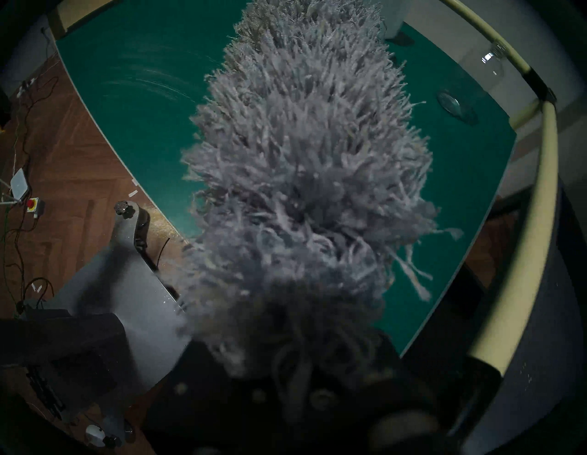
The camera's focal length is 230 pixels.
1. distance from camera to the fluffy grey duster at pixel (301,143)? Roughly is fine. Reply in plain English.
It's about 81 mm away.
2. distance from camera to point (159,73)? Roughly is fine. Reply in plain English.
It's about 253 mm away.
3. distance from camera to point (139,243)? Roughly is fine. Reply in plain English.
It's about 870 mm away.
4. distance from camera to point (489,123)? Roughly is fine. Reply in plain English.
It's about 334 mm away.
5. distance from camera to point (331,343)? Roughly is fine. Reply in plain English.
It's about 61 mm away.
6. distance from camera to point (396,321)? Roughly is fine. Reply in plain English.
It's about 215 mm away.
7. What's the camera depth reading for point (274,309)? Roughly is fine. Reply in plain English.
64 mm.
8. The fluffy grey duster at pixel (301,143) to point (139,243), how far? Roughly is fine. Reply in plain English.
Roughly 1013 mm.
